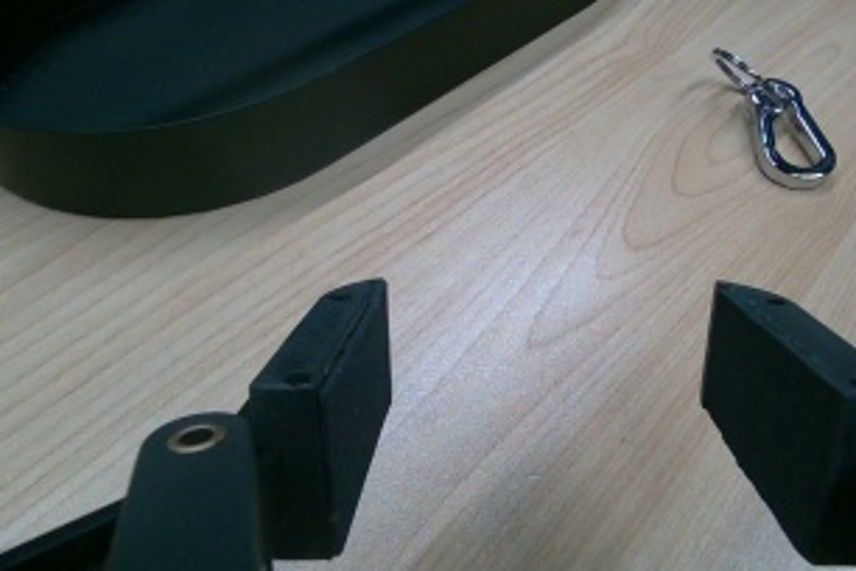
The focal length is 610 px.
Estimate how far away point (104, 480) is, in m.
0.131
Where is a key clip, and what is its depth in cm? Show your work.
Pixel: (776, 99)
Endpoints: (735, 56), (812, 186)
Apparent size = sqrt((812 - 735)^2 + (186 - 56)^2) = 151 px
Physical size: about 5.1 cm
Depth = focal length * physical size / apparent size = 610 * 5.1 / 151 = 20.6 cm
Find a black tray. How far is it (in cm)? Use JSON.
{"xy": [149, 85], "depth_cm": 21.7}
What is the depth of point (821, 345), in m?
0.077
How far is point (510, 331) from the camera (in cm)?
15.8
